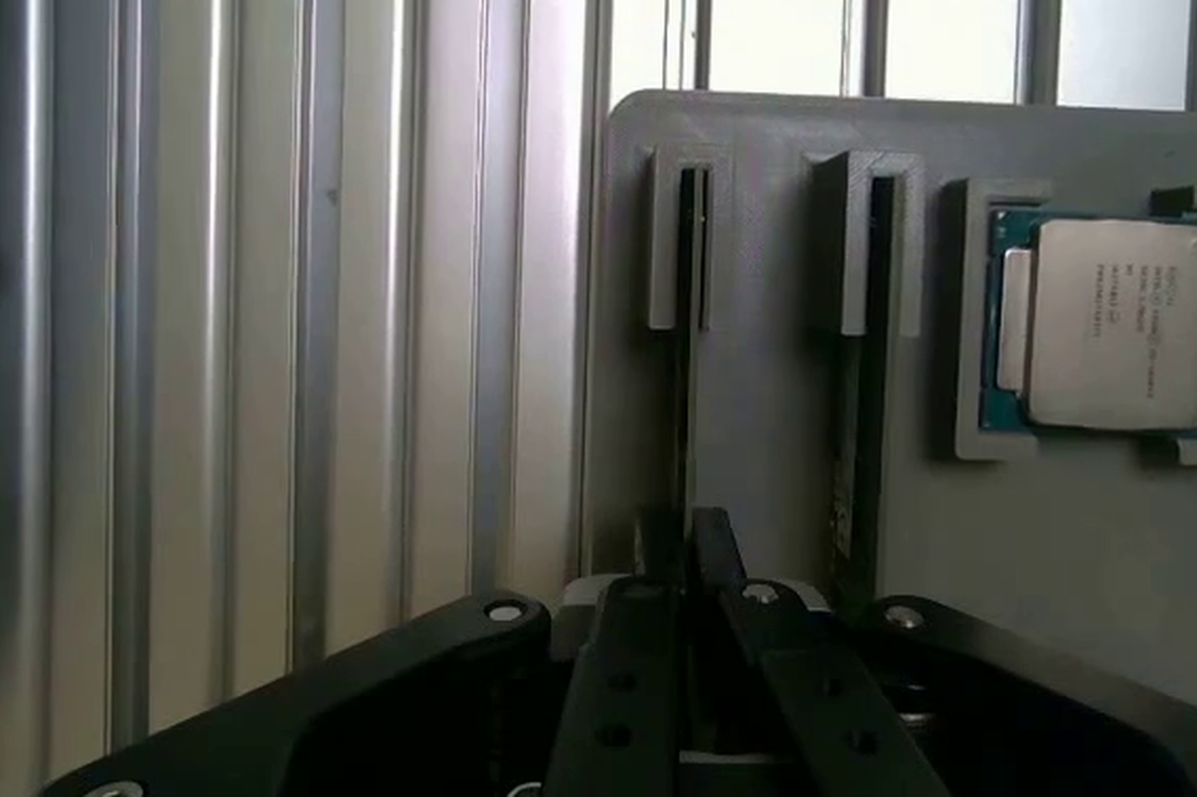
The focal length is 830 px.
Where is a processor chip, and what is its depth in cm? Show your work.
Position in the image: (1124, 291)
Opposite edges: (1114, 427), (1130, 222)
Apparent size = √((1130 - 1114)² + (427 - 222)²) = 206 px
Real size ≈ 4.1 cm
Distance = focal length · real size / apparent size = 830 · 4.1 / 206 = 16.5 cm
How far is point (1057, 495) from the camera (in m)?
0.18
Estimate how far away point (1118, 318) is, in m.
0.16
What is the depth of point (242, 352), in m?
0.18
